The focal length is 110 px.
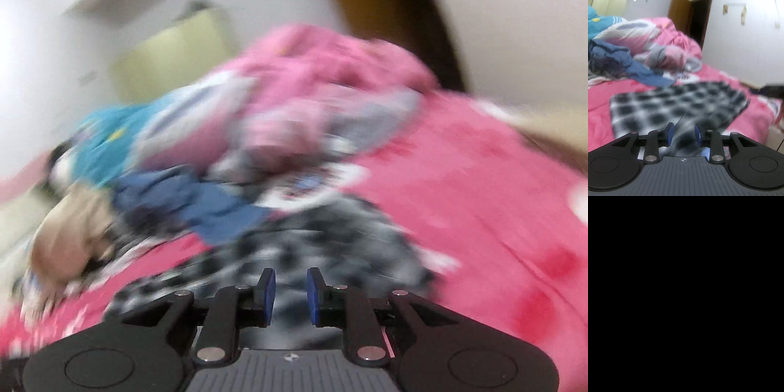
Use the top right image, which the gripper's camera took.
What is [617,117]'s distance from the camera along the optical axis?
8.40 inches

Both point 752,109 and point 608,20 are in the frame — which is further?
point 608,20

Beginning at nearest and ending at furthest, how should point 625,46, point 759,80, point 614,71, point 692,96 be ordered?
1. point 692,96
2. point 614,71
3. point 625,46
4. point 759,80

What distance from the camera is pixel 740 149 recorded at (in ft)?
0.21

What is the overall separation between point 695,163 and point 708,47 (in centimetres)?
228.3

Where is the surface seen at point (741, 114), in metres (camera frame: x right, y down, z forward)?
(0.192, 0.056, 0.350)

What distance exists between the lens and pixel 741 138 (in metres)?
0.08

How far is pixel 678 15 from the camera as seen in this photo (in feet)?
6.71

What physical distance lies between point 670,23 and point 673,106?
1.07m

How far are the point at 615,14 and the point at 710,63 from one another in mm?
2035

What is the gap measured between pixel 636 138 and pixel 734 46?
1932 millimetres

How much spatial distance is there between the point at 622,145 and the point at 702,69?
92.2 cm

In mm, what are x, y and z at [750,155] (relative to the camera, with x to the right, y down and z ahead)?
(42, 37, 58)

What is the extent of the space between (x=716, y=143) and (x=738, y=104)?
1.124ft

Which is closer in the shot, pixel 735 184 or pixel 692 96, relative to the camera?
pixel 735 184

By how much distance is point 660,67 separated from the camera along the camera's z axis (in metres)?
0.67

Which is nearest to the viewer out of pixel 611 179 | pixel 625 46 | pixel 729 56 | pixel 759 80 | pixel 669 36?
pixel 611 179

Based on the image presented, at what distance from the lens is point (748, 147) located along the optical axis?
6.6 cm

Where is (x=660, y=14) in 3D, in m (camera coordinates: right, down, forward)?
(-0.580, -1.914, 2.028)

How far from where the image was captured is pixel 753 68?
1.41 metres

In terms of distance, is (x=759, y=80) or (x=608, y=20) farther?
(x=759, y=80)

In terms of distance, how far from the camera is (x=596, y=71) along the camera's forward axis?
0.40 metres

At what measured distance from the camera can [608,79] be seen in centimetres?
41.9
